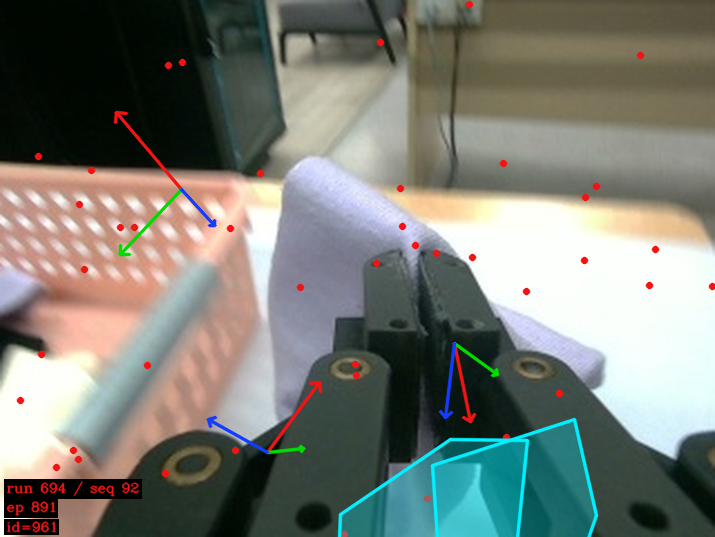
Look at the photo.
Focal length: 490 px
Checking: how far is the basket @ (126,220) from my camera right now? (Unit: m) 0.26
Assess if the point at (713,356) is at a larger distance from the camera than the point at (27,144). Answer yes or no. No
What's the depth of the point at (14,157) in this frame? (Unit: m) 1.34
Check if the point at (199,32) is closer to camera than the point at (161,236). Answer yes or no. No
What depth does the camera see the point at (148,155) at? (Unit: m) 1.45
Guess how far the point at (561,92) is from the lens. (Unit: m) 1.29
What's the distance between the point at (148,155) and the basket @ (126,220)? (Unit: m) 1.33
